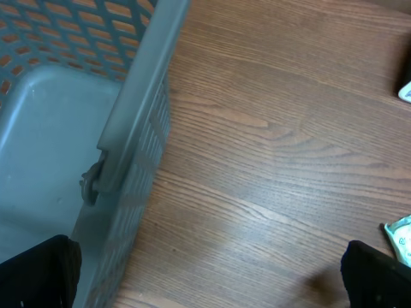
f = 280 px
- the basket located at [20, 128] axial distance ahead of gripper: 295 millimeters.
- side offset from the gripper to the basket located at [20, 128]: Left 266 millimeters.
